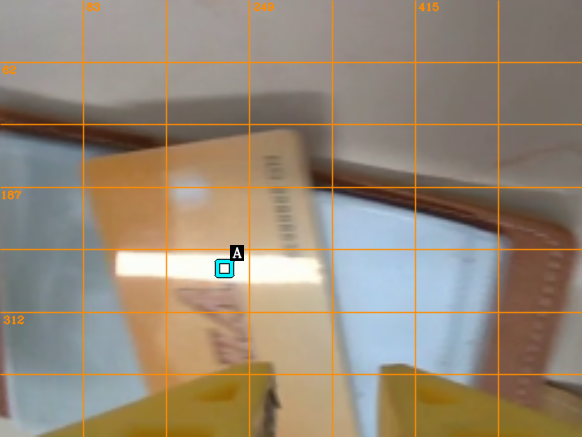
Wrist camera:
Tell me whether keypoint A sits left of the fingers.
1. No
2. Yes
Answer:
2
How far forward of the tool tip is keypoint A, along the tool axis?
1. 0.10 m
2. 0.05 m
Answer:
2
